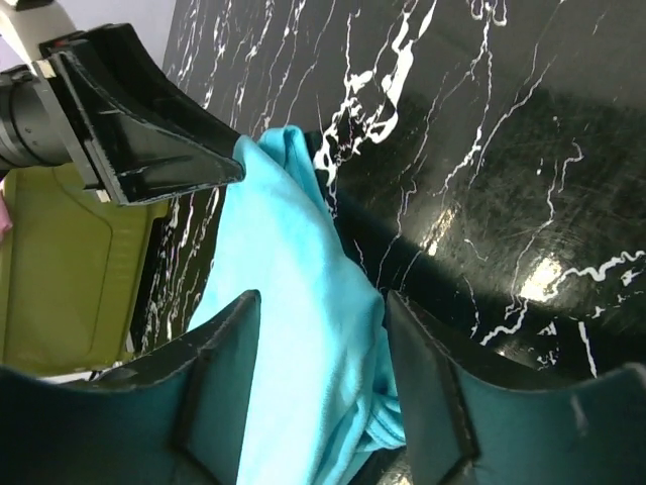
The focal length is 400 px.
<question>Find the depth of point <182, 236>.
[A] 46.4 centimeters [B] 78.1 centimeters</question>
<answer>[A]</answer>
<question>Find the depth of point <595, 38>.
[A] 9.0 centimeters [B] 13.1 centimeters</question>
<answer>[B]</answer>
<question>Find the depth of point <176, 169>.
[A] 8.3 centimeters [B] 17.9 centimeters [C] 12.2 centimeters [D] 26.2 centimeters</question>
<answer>[D]</answer>
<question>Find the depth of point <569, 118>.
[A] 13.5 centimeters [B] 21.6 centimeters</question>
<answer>[A]</answer>
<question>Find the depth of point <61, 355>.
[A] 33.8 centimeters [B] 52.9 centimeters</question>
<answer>[B]</answer>
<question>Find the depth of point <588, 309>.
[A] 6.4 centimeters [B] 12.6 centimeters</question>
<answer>[B]</answer>
